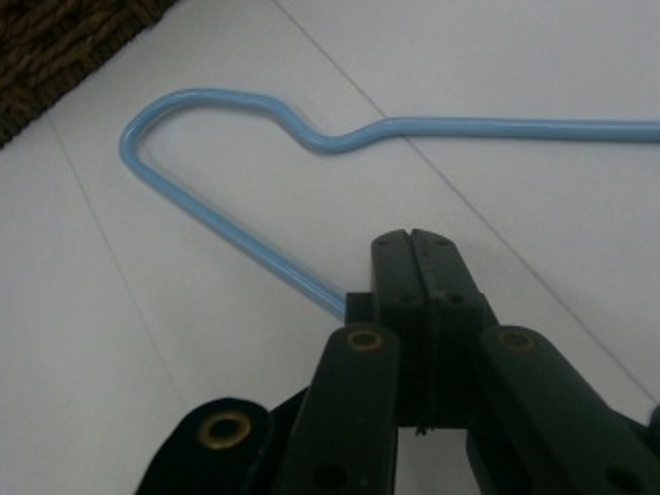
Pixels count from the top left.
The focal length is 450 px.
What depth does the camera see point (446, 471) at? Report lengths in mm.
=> Somewhere near 98 mm.
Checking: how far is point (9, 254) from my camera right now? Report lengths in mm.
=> Point (9, 254) sits about 162 mm away.
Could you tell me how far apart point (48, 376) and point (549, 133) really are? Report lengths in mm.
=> Straight line: 159 mm.
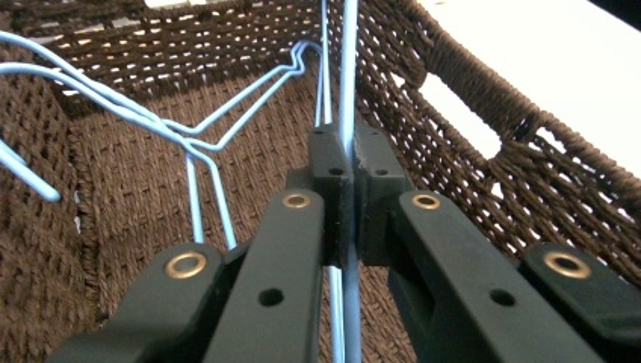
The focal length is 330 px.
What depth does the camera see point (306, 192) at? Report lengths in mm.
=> Somewhere near 81 mm.
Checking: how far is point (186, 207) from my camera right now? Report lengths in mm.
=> Point (186, 207) sits about 238 mm away.
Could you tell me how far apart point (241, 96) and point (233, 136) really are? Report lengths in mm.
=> Straight line: 43 mm.
